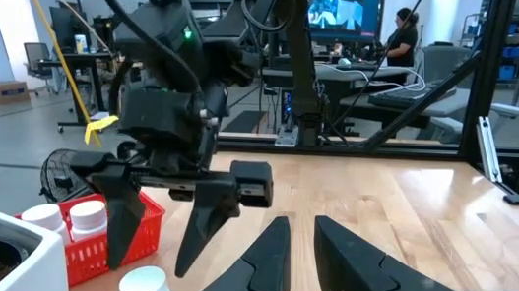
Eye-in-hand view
If the end effector travels 8.1 cm straight along where it's pointed, does it stop short of the red basket seen at (86, 252)?
=> yes
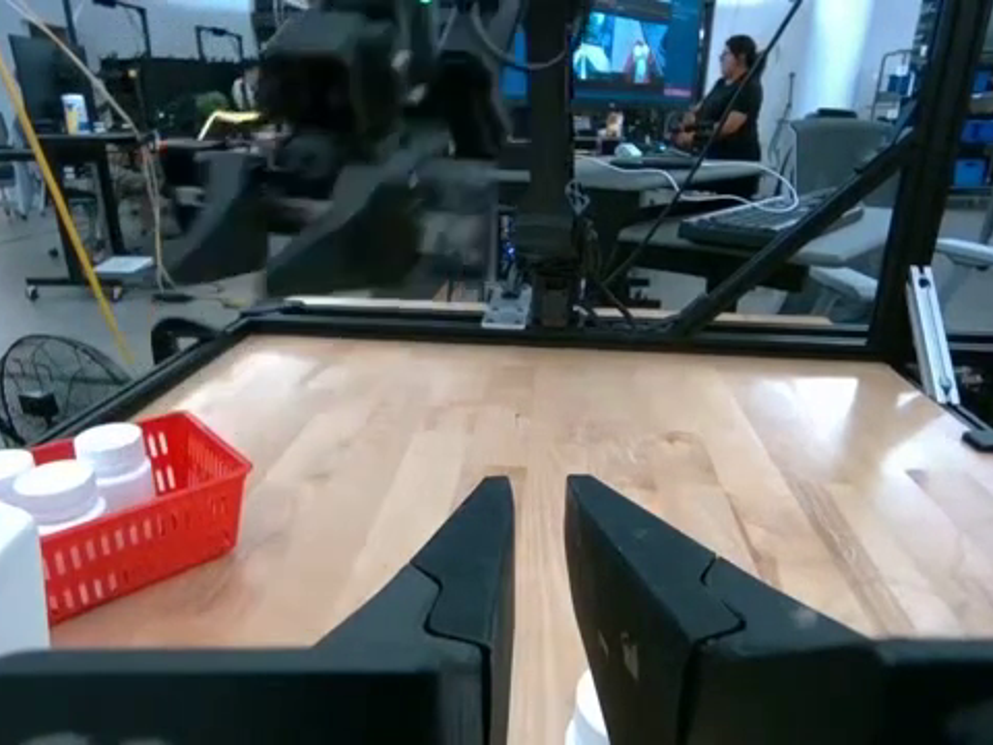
If the end effector travels 10 cm straight along where it's pointed, does it stop short of the red basket seen at (156, 539)?
=> yes
